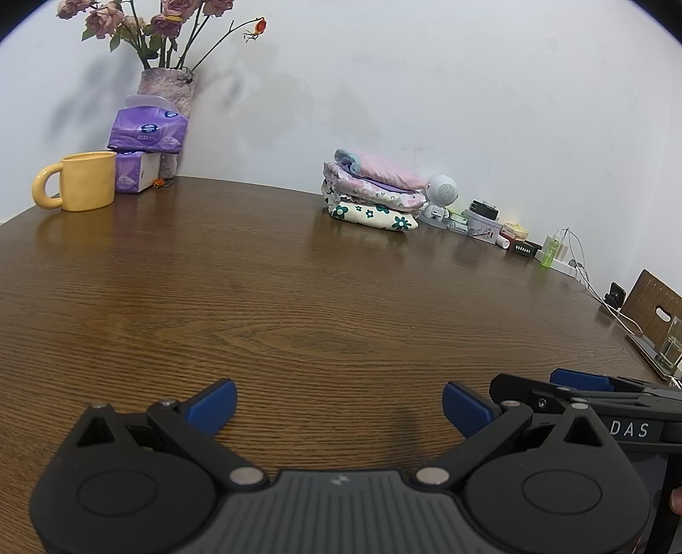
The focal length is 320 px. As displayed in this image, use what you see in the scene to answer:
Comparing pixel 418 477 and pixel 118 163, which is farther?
pixel 118 163

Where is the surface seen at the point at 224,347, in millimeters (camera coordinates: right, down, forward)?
(-73, 25, 189)

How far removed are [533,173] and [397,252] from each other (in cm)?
71.3

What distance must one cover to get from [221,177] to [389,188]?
407 mm

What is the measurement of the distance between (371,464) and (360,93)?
76.0 cm

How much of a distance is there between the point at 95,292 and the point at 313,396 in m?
0.188

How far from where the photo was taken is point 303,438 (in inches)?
5.82

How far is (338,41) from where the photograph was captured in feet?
1.791

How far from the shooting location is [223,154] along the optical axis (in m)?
0.643

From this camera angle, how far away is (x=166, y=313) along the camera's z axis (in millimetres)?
201

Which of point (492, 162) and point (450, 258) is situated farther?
point (492, 162)

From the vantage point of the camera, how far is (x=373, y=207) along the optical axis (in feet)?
1.787

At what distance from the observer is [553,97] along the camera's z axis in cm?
66.6

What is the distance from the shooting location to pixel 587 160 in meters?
0.793

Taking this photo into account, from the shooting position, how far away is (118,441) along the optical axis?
0.062 m

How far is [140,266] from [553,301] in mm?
638

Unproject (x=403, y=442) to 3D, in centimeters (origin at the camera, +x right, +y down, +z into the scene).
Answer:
(3.4, 7.4, 16.0)

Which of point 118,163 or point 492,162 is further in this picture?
point 492,162

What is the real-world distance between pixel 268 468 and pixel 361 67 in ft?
2.601

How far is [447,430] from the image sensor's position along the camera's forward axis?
175 millimetres

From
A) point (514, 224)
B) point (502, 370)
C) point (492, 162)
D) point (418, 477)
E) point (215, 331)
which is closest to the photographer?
point (418, 477)

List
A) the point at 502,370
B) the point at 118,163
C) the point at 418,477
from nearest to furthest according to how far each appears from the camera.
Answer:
the point at 418,477, the point at 502,370, the point at 118,163

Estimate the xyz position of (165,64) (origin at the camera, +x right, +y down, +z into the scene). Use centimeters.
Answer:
(-34.9, -48.3, 41.7)
